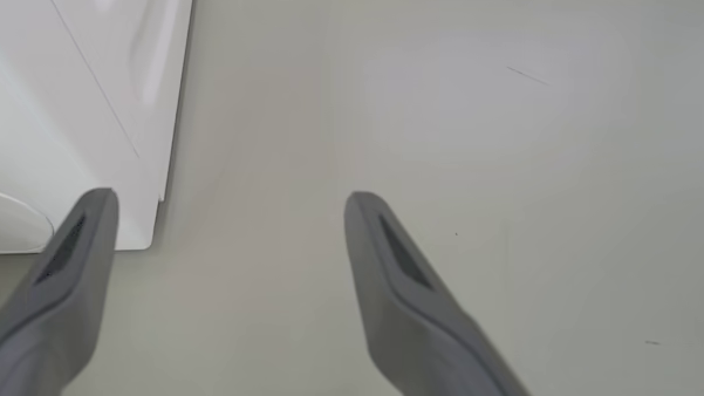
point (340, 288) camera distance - 38.1 cm.
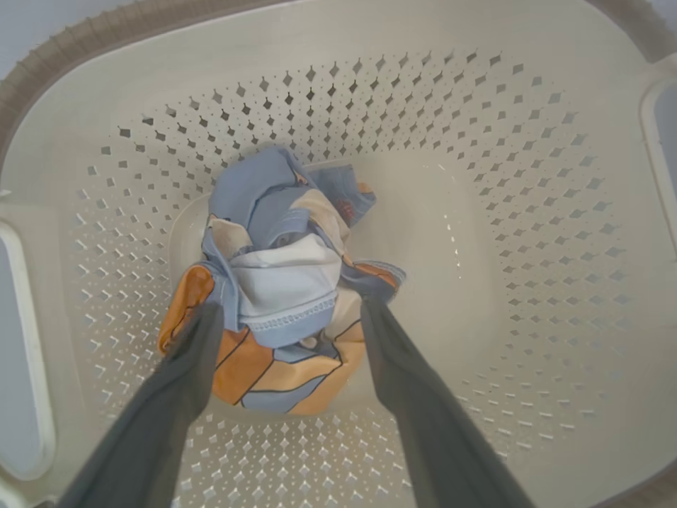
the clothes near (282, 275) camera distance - 16.0 cm.
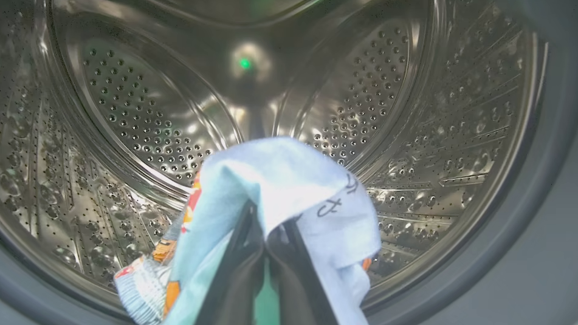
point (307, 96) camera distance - 42.1 cm.
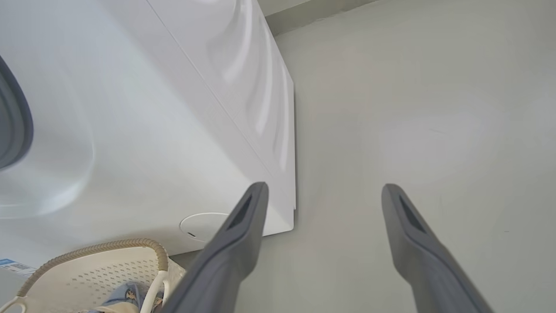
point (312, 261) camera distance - 43.8 cm.
